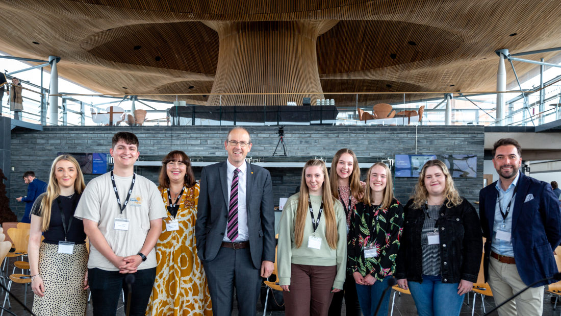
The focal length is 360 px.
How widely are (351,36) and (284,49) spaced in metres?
4.97

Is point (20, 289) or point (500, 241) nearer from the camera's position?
point (500, 241)

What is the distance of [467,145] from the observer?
811 centimetres

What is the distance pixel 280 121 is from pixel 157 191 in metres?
6.00

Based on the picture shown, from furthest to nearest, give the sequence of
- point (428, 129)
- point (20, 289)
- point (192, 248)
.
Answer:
point (428, 129)
point (20, 289)
point (192, 248)

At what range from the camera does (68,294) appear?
8.16ft

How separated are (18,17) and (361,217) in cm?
1302

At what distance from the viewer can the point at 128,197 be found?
244 cm

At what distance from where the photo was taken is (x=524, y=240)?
2.30m

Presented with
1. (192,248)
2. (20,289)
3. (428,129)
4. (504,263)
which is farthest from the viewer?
(428,129)

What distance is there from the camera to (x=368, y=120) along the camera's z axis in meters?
8.35

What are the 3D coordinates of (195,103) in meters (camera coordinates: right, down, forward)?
(-2.46, -1.58, 10.52)

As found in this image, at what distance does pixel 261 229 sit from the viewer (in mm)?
2543

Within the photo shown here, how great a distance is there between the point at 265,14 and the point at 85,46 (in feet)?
27.0

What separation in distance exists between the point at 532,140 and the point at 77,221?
33.8ft

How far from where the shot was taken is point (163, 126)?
8.55 metres

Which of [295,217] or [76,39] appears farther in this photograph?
[76,39]

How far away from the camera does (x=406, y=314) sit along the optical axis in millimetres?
3766

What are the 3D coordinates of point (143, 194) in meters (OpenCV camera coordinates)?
(-0.95, 0.25, 2.50)

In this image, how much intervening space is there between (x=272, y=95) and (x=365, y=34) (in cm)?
756

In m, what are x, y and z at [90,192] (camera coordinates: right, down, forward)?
(-1.23, 0.22, 2.35)

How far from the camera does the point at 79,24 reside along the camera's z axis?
1115cm

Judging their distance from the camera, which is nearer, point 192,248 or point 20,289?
point 192,248
